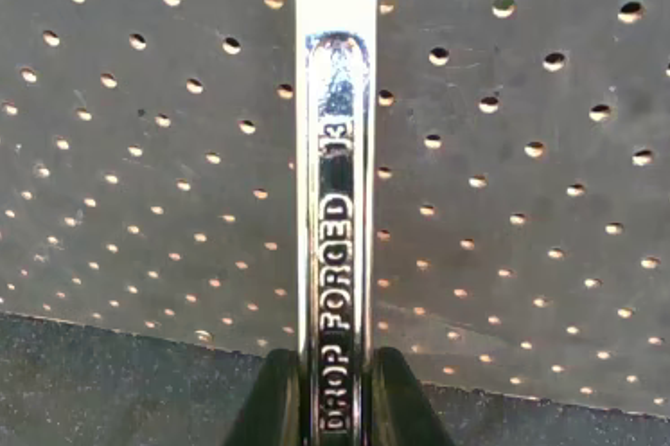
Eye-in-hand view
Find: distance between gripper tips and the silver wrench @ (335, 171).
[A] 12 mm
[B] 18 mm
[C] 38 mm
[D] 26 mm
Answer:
[C] 38 mm
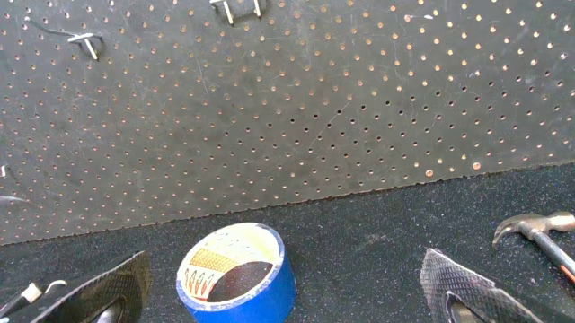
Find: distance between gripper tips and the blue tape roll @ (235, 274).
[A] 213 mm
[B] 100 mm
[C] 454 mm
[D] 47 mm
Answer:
[A] 213 mm
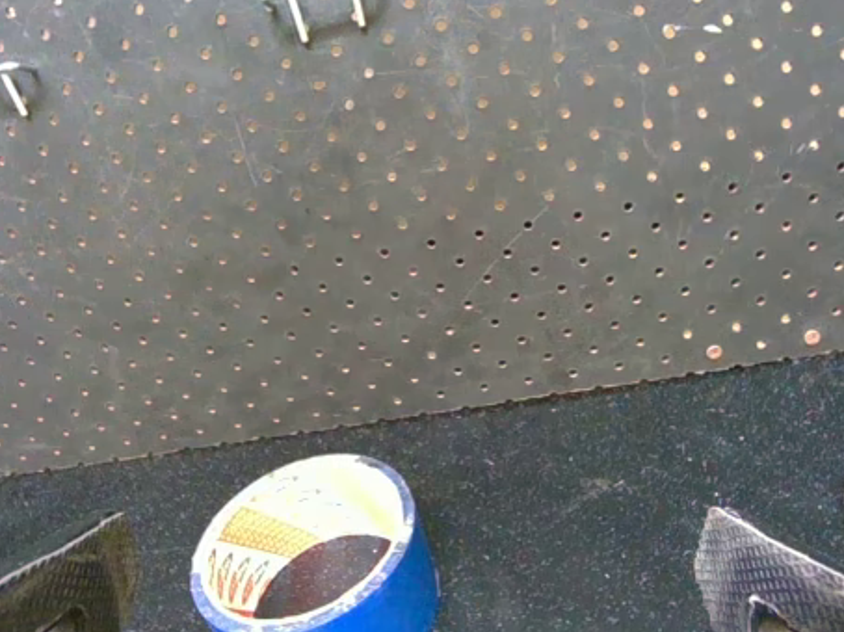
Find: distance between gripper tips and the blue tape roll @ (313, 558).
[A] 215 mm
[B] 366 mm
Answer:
[A] 215 mm
